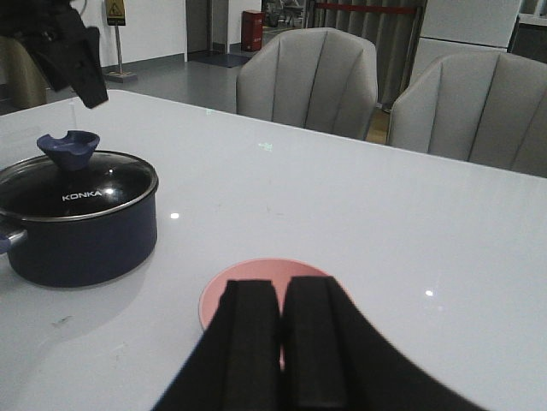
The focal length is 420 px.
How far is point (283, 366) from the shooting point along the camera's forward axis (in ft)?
0.311

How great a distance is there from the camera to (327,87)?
1.414 meters

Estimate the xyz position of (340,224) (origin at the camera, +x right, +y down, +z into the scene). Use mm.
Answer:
(100, 42, 608)

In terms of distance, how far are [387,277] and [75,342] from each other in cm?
34.1

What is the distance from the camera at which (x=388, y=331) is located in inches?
16.81

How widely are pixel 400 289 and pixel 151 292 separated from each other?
10.99 inches

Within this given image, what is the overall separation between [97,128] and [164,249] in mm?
480

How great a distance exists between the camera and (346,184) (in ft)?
2.394

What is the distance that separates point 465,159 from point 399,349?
3.337ft

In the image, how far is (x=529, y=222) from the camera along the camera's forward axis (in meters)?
0.654

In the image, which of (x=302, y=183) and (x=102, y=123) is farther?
(x=102, y=123)

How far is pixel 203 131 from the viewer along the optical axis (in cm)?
91.8

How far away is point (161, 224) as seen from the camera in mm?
573

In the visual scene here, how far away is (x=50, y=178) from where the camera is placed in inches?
17.84

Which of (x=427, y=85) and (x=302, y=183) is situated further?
(x=427, y=85)

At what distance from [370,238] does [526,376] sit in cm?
24.0

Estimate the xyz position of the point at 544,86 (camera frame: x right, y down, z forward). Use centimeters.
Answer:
(72.9, -29.0, 113.4)

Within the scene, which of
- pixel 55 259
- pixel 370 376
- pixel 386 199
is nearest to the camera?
pixel 370 376

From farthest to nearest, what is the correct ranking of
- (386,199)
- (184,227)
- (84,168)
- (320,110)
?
(320,110)
(386,199)
(184,227)
(84,168)

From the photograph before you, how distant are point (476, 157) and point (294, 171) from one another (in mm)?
753

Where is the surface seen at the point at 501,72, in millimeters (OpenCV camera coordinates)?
(654, -350, 1206)

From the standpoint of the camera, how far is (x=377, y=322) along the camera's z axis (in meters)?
0.438

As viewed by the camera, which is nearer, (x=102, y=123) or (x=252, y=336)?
(x=252, y=336)
